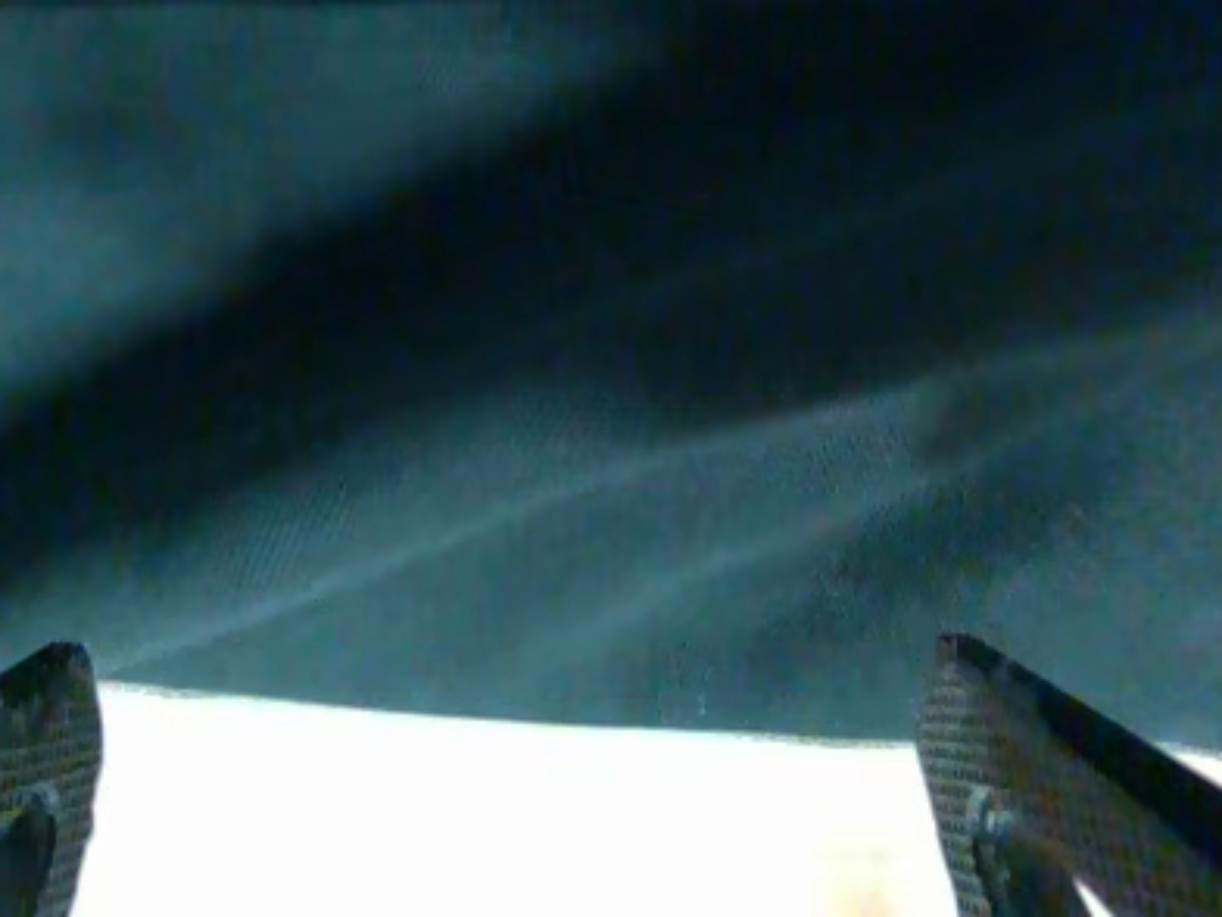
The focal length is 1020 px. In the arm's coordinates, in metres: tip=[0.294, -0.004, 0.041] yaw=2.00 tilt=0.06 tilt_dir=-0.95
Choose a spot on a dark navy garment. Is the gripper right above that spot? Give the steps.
Dark navy garment: pixel (556, 260)
Going straight down, the gripper lands at: (526, 434)
Error right in the image ≈ 0.003 m
Error up in the image ≈ 0.026 m
Image right, in the arm's axes = (cos(yaw), sin(yaw)) = (cos(2.00), sin(2.00)) = (-0.416, 0.909)
Image up, in the arm's axes = (-sin(yaw), cos(yaw)) = (-0.909, -0.416)
Move = error right · image right + error up · image up = 0.003 · (-0.416, 0.909) + 0.026 · (-0.909, -0.416) = (-0.025, -0.008) m
Target = tip + move = (0.294, -0.004) + (-0.025, -0.008) = (0.269, -0.012) m
Length of the move = √((-0.025)² + (-0.008)²) = 0.026 m
Lined up (within 0.02 m)? 0.026 ≥ 0.02, so no
